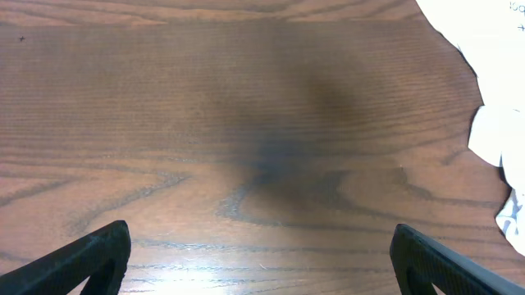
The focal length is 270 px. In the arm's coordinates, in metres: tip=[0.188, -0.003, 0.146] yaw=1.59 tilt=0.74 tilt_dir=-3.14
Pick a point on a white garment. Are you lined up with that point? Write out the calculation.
White garment: at (480, 24)
Spot straight below the gripper: (257, 236)
Gap right in the image ~ 0.261 m
Gap up in the image ~ 0.240 m
Image right, in the arm's axes = (cos(yaw), sin(yaw)) = (cos(1.59), sin(1.59)) = (-0.019, 1.000)
Image up, in the arm's axes = (-sin(yaw), cos(yaw)) = (-1.000, -0.019)
Move = gap right * image right + gap up * image up = 0.261 * (-0.019, 1.000) + 0.240 * (-1.000, -0.019) = (-0.245, 0.256) m
Target = tip + move = (0.188, -0.003) + (-0.245, 0.256) = (-0.057, 0.253) m
Length of the move = sqrt((-0.245)**2 + 0.256**2) = 0.354 m
Lined up (within 0.02 m)? 0.354 >= 0.02, so no
